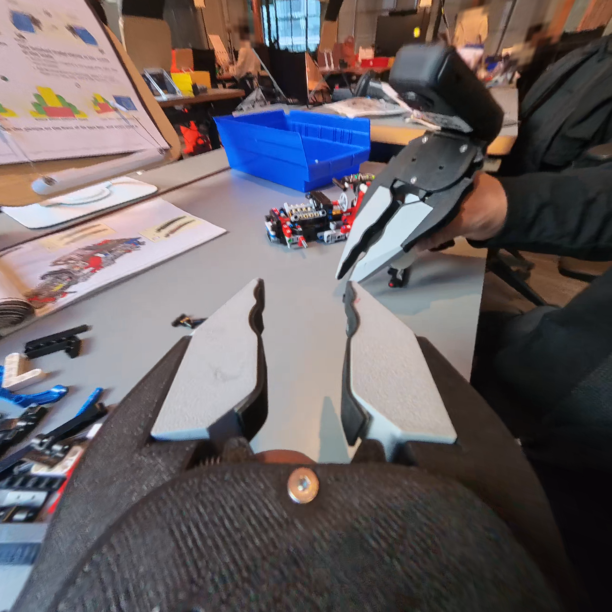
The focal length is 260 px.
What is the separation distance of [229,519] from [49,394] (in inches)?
9.53

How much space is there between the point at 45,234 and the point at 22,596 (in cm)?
53.8

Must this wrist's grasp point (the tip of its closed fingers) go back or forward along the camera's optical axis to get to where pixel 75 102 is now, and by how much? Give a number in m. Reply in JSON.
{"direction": "forward", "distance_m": 0.243}

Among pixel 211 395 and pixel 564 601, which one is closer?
pixel 564 601

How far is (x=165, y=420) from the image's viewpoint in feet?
0.21

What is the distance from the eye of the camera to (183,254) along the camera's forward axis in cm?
35.5

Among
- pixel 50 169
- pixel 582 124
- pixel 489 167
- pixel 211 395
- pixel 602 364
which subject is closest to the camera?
pixel 211 395

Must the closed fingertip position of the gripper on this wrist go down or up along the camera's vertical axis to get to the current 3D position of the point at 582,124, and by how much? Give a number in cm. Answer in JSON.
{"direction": "up", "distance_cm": 52.6}

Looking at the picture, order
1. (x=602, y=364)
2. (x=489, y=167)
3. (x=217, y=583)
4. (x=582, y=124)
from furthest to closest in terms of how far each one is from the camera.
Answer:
(x=582, y=124) > (x=489, y=167) > (x=602, y=364) > (x=217, y=583)

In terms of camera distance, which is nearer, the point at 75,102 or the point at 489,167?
the point at 75,102

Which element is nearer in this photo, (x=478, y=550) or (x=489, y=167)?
(x=478, y=550)

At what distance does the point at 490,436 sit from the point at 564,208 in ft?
1.01

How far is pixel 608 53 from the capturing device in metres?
0.74

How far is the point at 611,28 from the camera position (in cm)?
241.3

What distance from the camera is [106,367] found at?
0.22 meters

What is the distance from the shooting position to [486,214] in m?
0.25

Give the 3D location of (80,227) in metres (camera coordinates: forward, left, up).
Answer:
(0.409, 0.359, 0.125)

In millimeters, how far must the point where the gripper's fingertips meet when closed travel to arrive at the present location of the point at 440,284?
217

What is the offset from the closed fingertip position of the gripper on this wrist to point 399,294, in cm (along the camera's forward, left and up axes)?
(13.7, -10.5, -0.2)

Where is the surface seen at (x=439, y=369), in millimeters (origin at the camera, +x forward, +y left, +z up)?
(79, -41, -20)

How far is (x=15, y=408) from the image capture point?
194 millimetres

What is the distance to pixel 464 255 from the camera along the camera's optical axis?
346mm

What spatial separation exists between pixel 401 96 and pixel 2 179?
0.48 m

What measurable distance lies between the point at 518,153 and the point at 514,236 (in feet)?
3.29

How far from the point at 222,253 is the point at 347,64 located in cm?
444.2

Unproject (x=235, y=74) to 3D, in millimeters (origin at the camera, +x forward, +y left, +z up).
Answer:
(4162, 1145, 3749)

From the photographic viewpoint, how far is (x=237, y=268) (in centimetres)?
32.9
